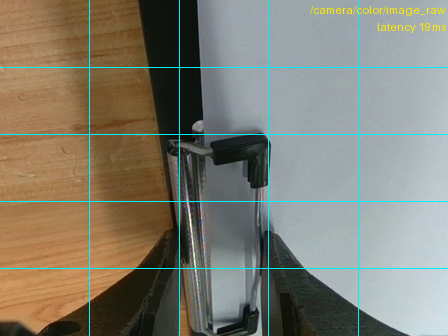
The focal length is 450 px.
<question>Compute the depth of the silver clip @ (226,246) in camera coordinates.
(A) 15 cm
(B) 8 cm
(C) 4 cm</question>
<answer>A</answer>
